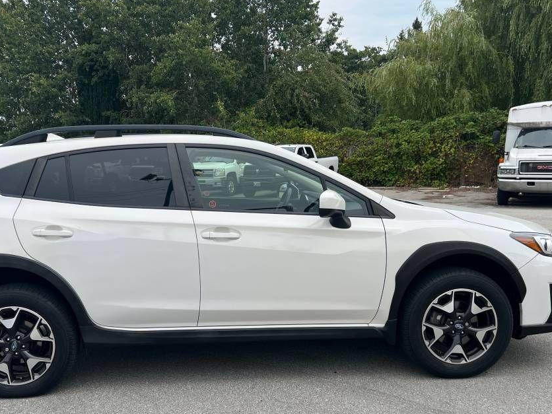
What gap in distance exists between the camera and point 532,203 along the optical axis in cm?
1771

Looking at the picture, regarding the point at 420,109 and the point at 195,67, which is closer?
the point at 420,109

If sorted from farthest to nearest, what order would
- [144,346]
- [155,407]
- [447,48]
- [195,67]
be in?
[195,67] > [447,48] > [144,346] > [155,407]

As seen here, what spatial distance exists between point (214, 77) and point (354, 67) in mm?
24297

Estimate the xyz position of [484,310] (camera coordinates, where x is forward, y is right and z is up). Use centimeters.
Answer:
(396, 135, -67)

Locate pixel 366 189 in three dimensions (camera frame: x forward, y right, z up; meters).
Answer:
(4.23, 0.62, 0.12)

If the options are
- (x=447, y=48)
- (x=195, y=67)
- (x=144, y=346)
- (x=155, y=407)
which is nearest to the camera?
(x=155, y=407)

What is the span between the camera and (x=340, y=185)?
13.2 ft

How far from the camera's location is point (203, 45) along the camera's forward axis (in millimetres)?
32872

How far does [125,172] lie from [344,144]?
21717mm

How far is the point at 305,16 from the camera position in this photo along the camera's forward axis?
37841 millimetres

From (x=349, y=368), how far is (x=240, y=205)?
1424mm

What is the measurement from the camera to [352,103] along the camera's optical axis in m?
38.2

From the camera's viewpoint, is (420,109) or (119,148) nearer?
(119,148)

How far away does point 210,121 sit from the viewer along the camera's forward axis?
3476cm

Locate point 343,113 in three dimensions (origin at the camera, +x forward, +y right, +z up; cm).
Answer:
(3773, 413, 569)

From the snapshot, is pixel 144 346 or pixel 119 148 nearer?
pixel 119 148

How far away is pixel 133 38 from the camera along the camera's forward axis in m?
34.7

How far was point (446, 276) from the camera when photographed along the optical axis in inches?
155

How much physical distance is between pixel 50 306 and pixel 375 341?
259 centimetres

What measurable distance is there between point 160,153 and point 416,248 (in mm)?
1774

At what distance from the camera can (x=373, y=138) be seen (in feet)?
79.8

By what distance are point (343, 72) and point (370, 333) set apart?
3525 centimetres
